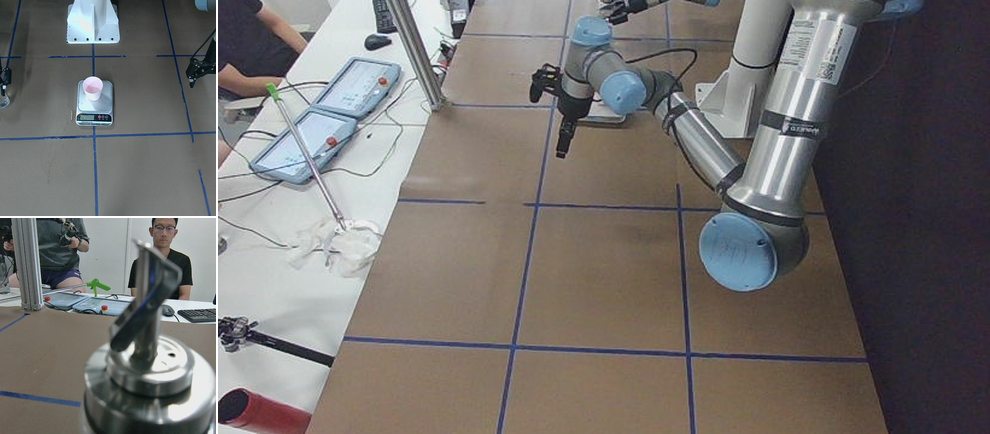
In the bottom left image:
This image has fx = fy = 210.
**Question:** Check the photo: how much farther is the spot at (68,274) than the spot at (132,359)?
(A) 216.6 centimeters (B) 147.5 centimeters
**Answer:** (B)

**Question:** checking depth order, the spot at (31,416) or the spot at (12,357) nearer the camera?
(A) the spot at (31,416) (B) the spot at (12,357)
**Answer:** (A)

**Question:** i need the depth for the spot at (3,259)
(A) 69.7 centimeters (B) 38.3 centimeters (C) 21.1 centimeters (D) 126.5 centimeters
**Answer:** (D)

**Question:** depth check: the spot at (168,350) vs the spot at (141,283), which is farther
(A) the spot at (168,350) (B) the spot at (141,283)
**Answer:** (A)

**Question:** How far does the spot at (132,359) sit from the spot at (141,283)?
(A) 8.9 centimeters (B) 5.2 centimeters
**Answer:** (B)

**Question:** How far would I have to move to get from the spot at (168,350) to the spot at (68,274) in a straight line?
(A) 683.2 centimeters (B) 74.6 centimeters (C) 156.1 centimeters (D) 326.6 centimeters
**Answer:** (C)

